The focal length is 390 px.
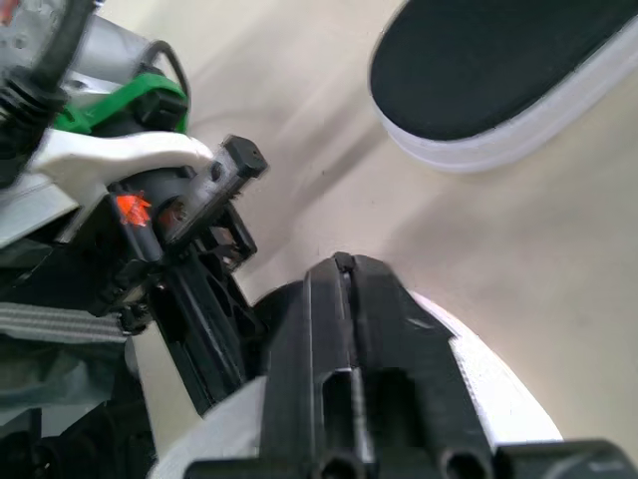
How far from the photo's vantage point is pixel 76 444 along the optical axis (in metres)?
0.328

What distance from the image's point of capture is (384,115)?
167 mm

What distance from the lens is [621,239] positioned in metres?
0.118

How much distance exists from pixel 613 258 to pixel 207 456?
125 millimetres

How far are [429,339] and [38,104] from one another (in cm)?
11.0

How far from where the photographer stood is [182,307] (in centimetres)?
13.2

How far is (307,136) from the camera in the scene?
0.214 m

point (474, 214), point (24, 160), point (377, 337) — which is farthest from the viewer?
point (474, 214)

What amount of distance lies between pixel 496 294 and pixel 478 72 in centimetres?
8.4

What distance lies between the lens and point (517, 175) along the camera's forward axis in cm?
14.2

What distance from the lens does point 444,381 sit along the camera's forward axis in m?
0.064

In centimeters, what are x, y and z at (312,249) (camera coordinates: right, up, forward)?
(-0.5, -0.5, 18.9)

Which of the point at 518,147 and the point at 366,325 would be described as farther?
the point at 518,147

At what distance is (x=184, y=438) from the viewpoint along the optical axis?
81mm

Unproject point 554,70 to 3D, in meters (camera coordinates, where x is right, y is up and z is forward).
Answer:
(0.080, 0.058, 0.134)

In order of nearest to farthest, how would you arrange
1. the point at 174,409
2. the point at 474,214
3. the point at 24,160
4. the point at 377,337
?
the point at 377,337 → the point at 24,160 → the point at 474,214 → the point at 174,409

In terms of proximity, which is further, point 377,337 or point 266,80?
point 266,80

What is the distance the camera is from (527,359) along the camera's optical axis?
12.4 cm

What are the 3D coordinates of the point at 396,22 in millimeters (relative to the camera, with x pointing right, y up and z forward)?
(33, 99, 176)

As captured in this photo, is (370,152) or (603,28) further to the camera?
(370,152)

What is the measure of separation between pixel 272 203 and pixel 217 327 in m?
0.099

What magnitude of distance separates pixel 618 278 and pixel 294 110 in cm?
17.8

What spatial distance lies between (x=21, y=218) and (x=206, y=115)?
0.632ft
